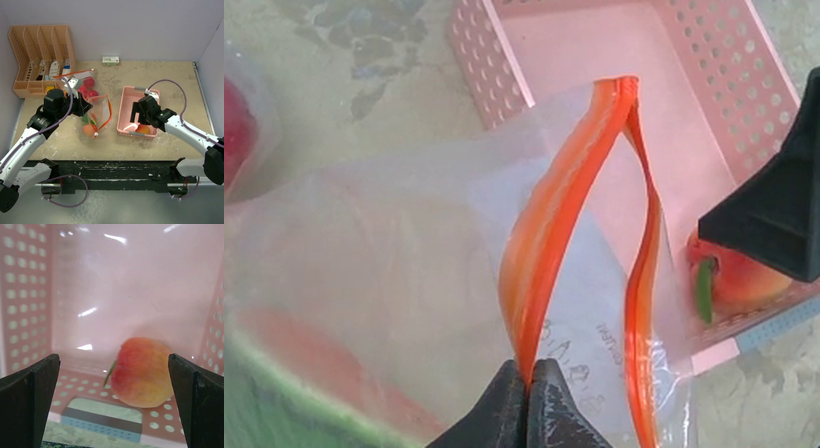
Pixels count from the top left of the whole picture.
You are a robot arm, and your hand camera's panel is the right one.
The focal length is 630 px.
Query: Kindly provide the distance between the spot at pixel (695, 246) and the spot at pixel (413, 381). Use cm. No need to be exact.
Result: Approximately 21 cm
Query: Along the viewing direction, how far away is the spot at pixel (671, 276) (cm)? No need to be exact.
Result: Approximately 43 cm
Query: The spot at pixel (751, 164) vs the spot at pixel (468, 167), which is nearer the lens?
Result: The spot at pixel (468, 167)
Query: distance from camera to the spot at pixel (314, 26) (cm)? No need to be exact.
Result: Approximately 42 cm
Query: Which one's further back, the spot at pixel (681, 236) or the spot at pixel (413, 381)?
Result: The spot at pixel (681, 236)
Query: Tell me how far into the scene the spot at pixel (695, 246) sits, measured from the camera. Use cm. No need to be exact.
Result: Approximately 43 cm
